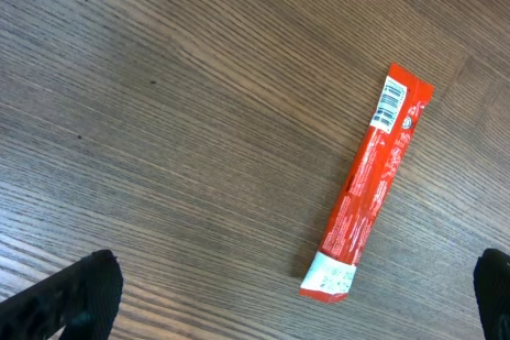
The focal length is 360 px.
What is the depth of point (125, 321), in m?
0.203
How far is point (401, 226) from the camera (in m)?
0.245
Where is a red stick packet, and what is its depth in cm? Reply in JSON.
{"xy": [405, 97], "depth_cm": 22.8}
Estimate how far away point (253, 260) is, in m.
0.219
